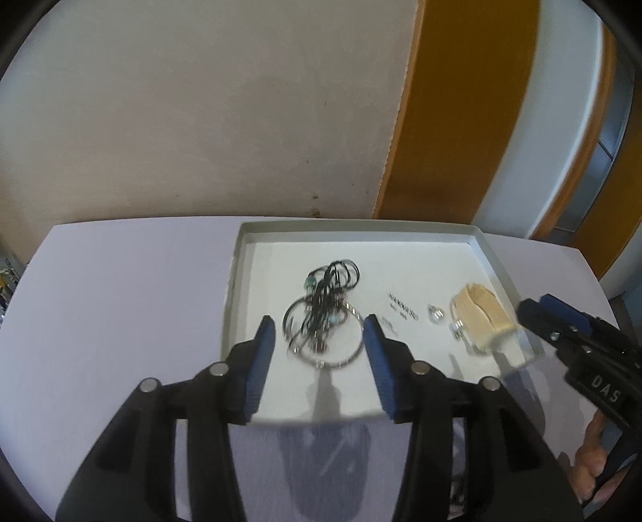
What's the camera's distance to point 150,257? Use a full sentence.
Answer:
The estimated depth of point 150,257 from the camera is 23.7 cm.
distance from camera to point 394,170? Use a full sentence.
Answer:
In camera coordinates, point 394,170 has a depth of 27.2 cm.
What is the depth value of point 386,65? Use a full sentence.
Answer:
In camera coordinates, point 386,65 has a depth of 18.6 cm.
